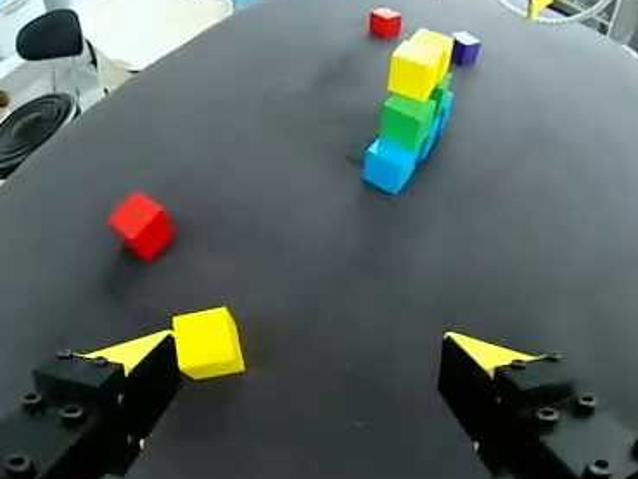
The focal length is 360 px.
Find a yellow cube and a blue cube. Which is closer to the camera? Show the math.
Yellow cube: at (208, 343), depth ≈ 17.3 cm
Blue cube: at (388, 163), depth ≈ 25.1 cm
Compare the depths: 17.3 < 25.1
Answer: yellow cube
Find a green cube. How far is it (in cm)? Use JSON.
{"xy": [407, 118], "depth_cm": 23.7}
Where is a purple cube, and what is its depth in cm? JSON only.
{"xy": [465, 45], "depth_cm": 36.9}
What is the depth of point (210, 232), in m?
0.252
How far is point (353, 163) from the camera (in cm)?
29.1
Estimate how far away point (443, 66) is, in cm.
25.3
